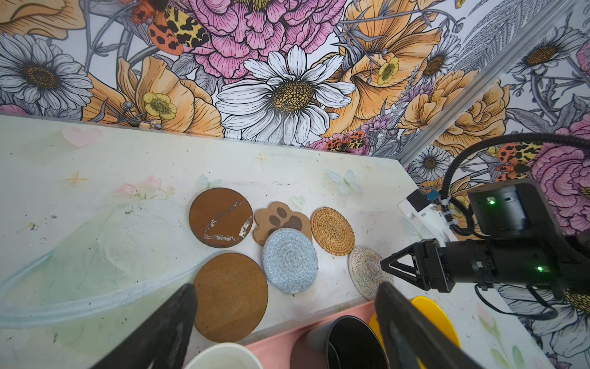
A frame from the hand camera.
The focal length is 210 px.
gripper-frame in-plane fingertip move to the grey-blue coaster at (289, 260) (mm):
right by 7, then down by 195
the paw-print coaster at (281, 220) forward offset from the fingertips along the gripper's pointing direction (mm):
274
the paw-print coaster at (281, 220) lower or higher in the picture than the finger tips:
higher
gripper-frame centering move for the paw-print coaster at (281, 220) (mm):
left by 9, then down by 169
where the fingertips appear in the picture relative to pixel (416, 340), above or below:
above
